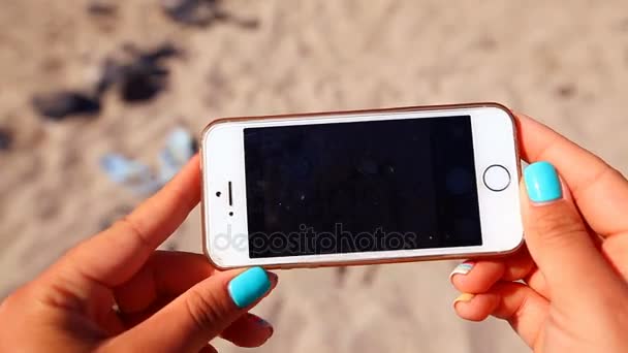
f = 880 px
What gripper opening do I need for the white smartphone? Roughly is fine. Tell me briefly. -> About 58mm.
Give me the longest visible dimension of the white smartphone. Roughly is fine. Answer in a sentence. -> My estimate is 123mm.
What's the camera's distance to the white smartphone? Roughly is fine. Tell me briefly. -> 348mm, roughly.
